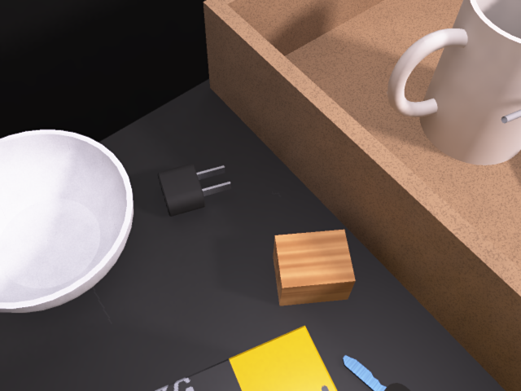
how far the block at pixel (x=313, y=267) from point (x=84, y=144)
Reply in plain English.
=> It's about 15.0 centimeters.
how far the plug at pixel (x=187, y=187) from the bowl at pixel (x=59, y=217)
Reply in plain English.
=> It's about 8.0 centimeters.
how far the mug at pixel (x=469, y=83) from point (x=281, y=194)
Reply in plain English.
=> It's about 12.9 centimeters.
